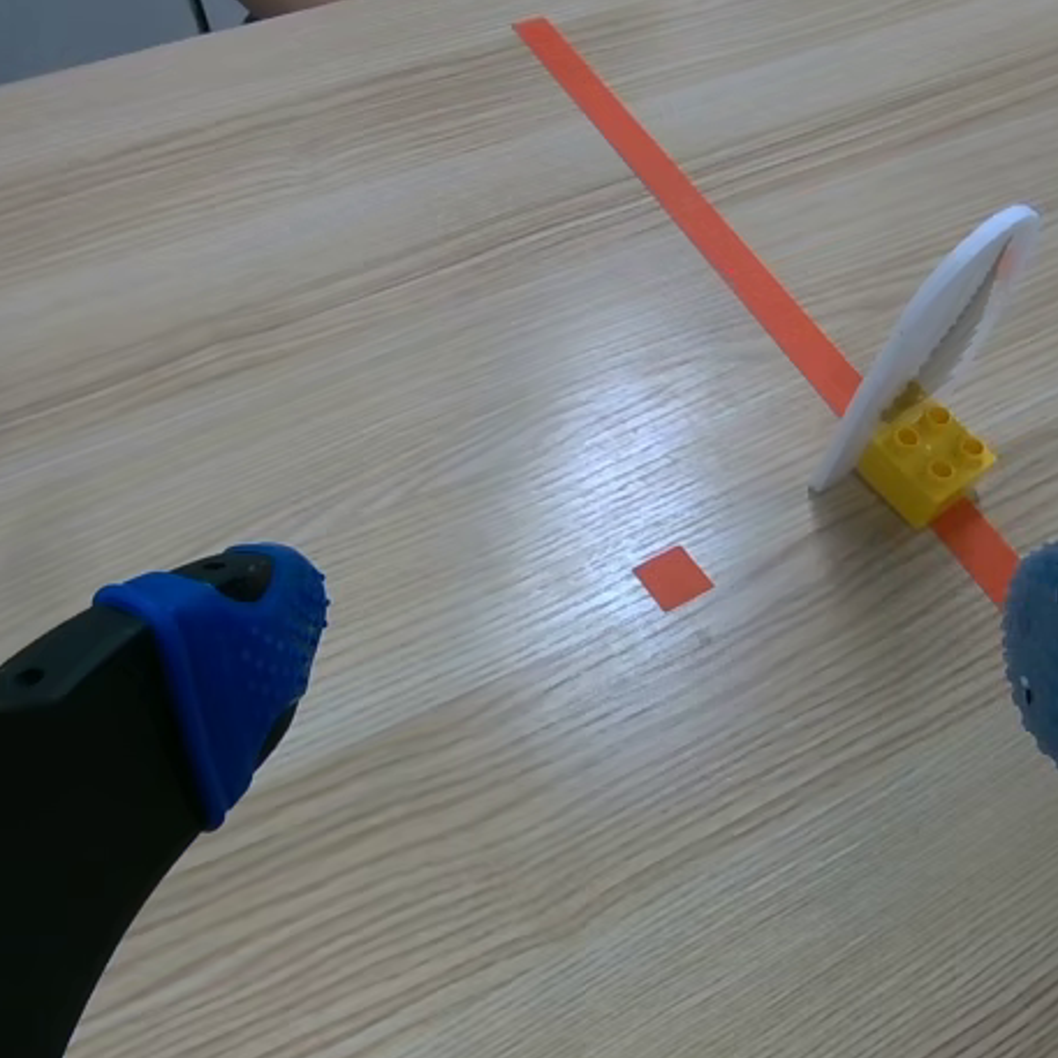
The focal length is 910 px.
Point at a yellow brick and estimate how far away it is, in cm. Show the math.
Position in the image: (922, 459)
Edge pixels: (884, 499), (957, 422)
Apparent span = sqrt((957 - 884)^2 + (499 - 422)^2) = 106 px
Actual span: about 3.6 cm
Distance from the camera = focal length * actual span / apparent span = 910 * 3.6 / 106 = 30.9 cm
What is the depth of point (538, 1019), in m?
0.239
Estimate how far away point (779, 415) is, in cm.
34.2
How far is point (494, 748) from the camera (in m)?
0.276
